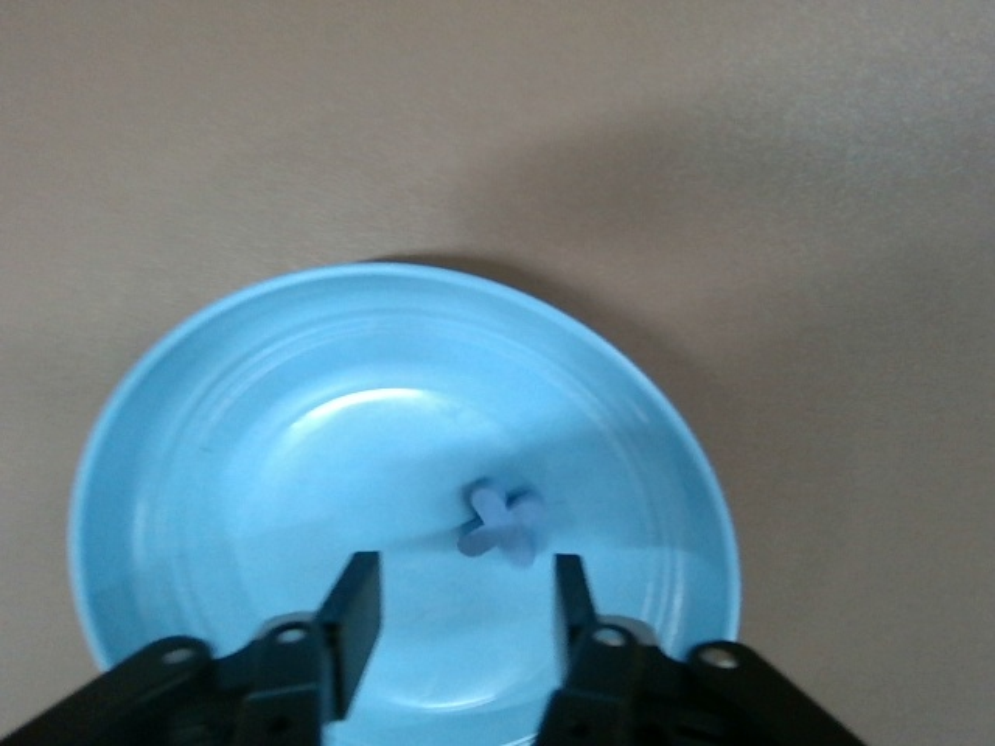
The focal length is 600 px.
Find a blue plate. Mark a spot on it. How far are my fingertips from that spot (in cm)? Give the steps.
Where the fingertips would meet: pixel (464, 607), depth ≈ 16.4 cm
Blue plate: pixel (316, 420), depth ≈ 19.0 cm
Forward = object depth - fingertip depth = 19.0 - 16.4 = 2.6 cm
Right of the fingertips ≈ -4.8 cm
Down from the fingertips ≈ -4.9 cm
Total distance = √(forward² + right² + down²) = √(2.6² + (-4.8)² + (-4.9)²) = 7.3 cm
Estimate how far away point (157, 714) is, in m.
0.097
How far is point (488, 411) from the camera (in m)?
0.185
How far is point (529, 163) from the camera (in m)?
0.172
